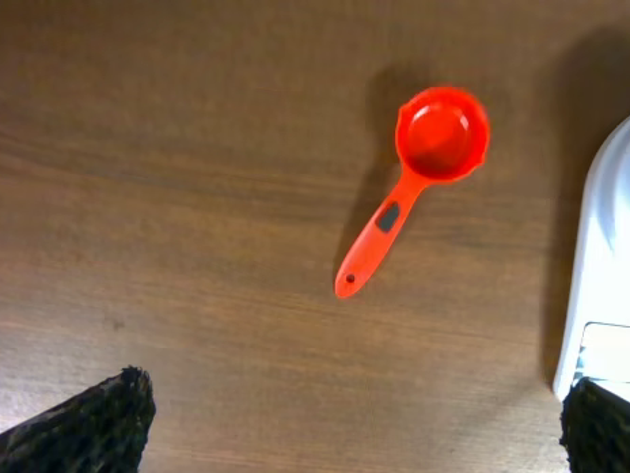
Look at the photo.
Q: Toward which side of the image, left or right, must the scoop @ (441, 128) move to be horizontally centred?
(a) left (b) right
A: a
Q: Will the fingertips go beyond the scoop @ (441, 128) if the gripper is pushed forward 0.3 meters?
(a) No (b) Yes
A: b
